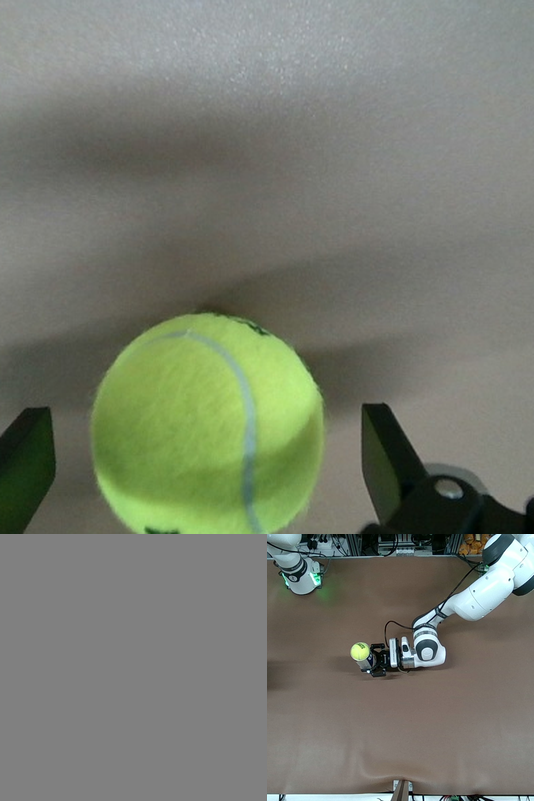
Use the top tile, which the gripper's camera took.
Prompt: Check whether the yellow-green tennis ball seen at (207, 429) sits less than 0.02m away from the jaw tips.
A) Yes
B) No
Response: B) No

